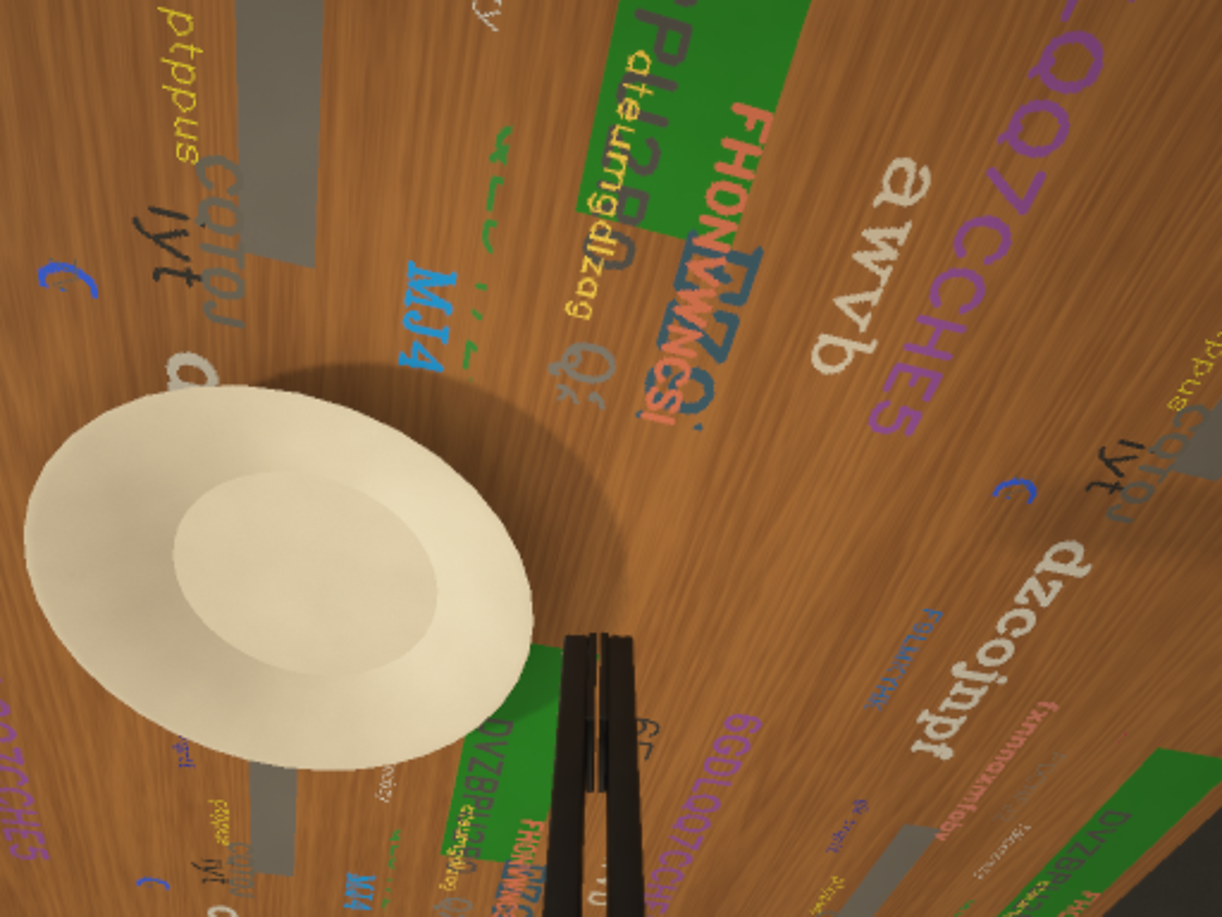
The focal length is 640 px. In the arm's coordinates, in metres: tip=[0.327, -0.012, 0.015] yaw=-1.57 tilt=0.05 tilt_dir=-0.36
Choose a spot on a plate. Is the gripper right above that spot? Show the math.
Plate: at (278, 579)
Spot straight below the gripper: (596, 495)
Error right in the picture: about -0.105 m
Error up in the picture: about -0.031 m
Picture right, in the arm's axes = (cos(yaw), sin(yaw)) = (cos(-1.57), sin(-1.57)) = (0.001, -1.000)
Picture up, in the arm's axes = (-sin(yaw), cos(yaw)) = (1.000, 0.001)
Move = error right * picture right + error up * picture up = -0.105 * (0.001, -1.000) + (-0.031) * (1.000, 0.001) = (-0.031, 0.105) m
New position = tip + move = (0.327, -0.012) + (-0.031, 0.105) = (0.296, 0.093) m
Length of the move = sqrt((-0.031)^2 + 0.105^2) = 0.109 m
Lined up (within 0.02 m)? 0.109 >= 0.02, so no
